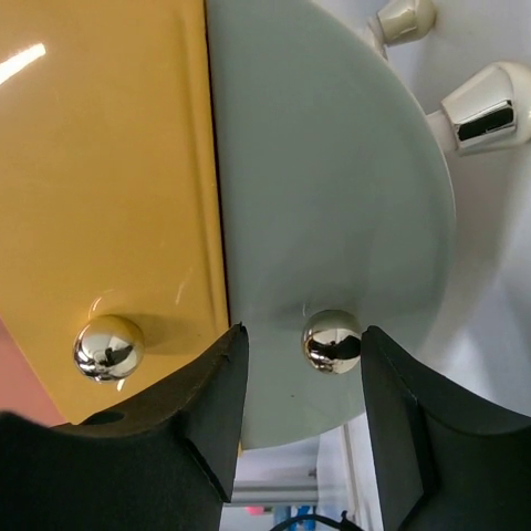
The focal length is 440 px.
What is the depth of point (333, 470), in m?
0.565
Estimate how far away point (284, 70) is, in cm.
10.6
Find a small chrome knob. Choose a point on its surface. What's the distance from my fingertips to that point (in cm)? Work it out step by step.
Where the fingertips would meet: pixel (304, 334), depth: about 14.9 cm
Small chrome knob: pixel (108, 349), depth: about 14.1 cm
Forward = object depth - fingertip depth = 14.1 - 14.9 = -0.8 cm
Right of the fingertips: about -6.3 cm
Down from the fingertips: about 0.4 cm
Distance = sqrt(forward^2 + right^2 + down^2) = sqrt((-0.8)^2 + (-6.3)^2 + 0.4^2) = 6.4 cm
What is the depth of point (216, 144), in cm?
11.7
